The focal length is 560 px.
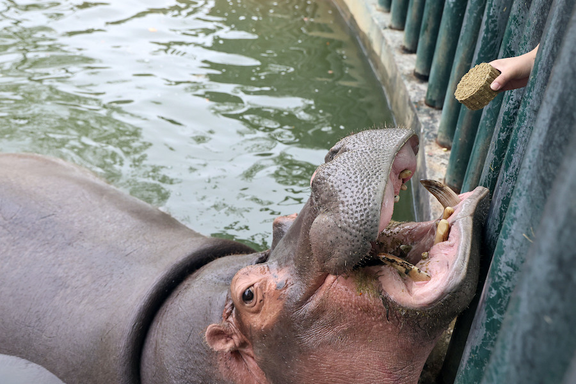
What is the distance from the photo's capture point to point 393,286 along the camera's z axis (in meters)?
1.89

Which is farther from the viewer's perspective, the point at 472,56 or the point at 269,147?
the point at 269,147

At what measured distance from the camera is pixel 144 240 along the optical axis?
3.26m

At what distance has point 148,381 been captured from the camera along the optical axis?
2723 millimetres

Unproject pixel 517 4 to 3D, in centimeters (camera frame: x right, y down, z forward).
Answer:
(94, -77, 229)

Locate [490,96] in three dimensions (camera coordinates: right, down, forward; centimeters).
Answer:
(75, -35, 206)

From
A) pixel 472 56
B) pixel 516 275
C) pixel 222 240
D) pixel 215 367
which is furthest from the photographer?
pixel 472 56

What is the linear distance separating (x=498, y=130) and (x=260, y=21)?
22.5 feet

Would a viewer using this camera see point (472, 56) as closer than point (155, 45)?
Yes

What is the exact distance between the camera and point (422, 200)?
4.35 m

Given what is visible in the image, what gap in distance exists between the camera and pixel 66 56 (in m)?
7.40

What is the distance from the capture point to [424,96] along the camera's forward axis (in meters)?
5.25

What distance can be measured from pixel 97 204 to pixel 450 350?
2.26 m

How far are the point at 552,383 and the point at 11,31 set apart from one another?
8.80 metres

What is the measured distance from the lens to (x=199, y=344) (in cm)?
257

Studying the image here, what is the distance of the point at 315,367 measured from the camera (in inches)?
84.2

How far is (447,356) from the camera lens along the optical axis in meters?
2.38

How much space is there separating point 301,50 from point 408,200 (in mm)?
3497

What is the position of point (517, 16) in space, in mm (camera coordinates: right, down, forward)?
(947, -725, 2303)

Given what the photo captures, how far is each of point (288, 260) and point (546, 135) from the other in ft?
4.20

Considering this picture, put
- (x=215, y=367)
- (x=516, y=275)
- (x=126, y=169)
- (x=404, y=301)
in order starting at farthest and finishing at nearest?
(x=126, y=169), (x=215, y=367), (x=404, y=301), (x=516, y=275)

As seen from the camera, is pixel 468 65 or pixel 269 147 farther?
pixel 269 147

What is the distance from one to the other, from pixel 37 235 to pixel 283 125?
3.27 m
